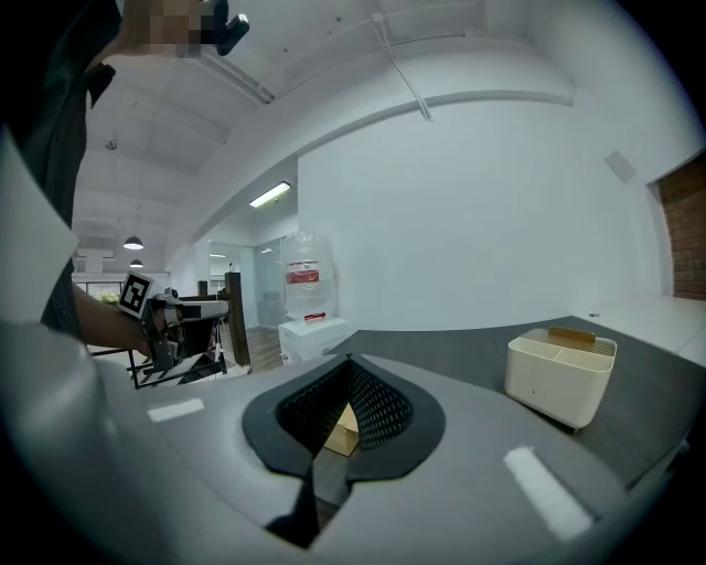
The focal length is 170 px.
Prompt: what is distance of the point at (446, 221) to the camera
(A) 0.690 m
(B) 1.874 m
(C) 3.088 m
(D) 1.137 m
Response: (A) 0.690 m

Prompt: For this image, determine the depth of the point at (231, 246).
(A) 1.807 m
(B) 3.762 m
Response: (B) 3.762 m

Prompt: Estimate the true distance between the point at (446, 221) and the point at (441, 184).
(A) 0.183 m
(B) 0.119 m
(C) 0.078 m
(D) 0.282 m
Response: (A) 0.183 m

Prompt: Check whether the point at (441, 184) lies at a greater depth than the point at (332, 169).
(A) No
(B) Yes
Response: (A) No

Prompt: Range to the point at (295, 301)?
(A) 0.743 m
(B) 0.156 m
(C) 0.340 m
Response: (A) 0.743 m

